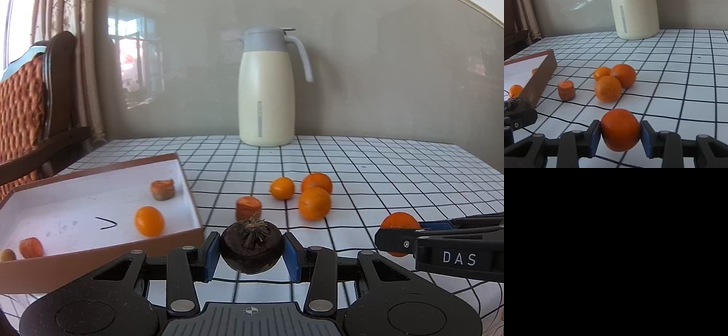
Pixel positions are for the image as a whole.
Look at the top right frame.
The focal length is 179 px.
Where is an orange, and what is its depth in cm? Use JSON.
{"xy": [621, 129], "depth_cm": 12.3}
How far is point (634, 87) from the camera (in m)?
0.295
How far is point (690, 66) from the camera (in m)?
0.321
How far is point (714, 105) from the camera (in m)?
0.218
